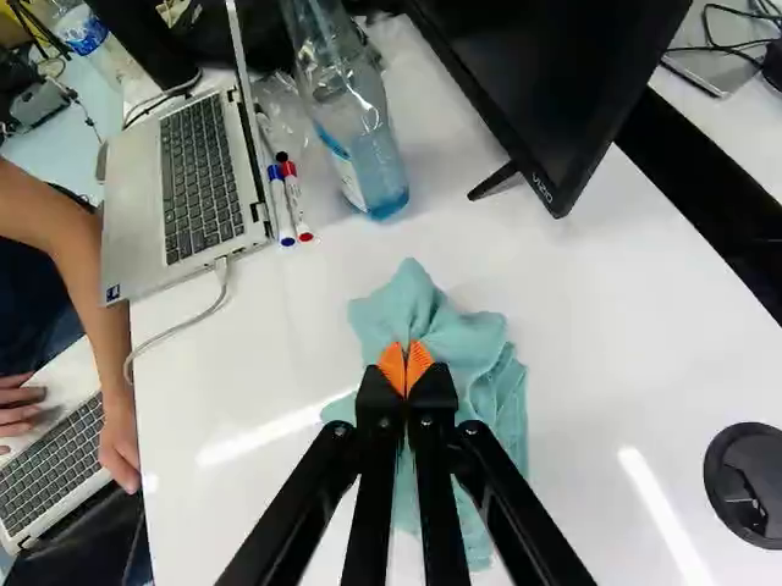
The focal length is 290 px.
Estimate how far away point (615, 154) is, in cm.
31.7
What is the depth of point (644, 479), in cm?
21.9
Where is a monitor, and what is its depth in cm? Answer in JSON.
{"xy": [555, 72], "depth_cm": 19.3}
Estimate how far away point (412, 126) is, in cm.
37.7
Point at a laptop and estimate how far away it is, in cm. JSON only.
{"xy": [186, 170], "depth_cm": 39.2}
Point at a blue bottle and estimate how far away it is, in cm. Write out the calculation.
Pixel: (340, 84)
Endpoints: (313, 117), (383, 88)
Apparent span = sqrt((383 - 313)^2 + (117 - 88)^2) = 76 px
Actual span ≈ 6.0 cm
Depth = focal length * actual span / apparent span = 290 * 6.0 / 76 = 22.9 cm
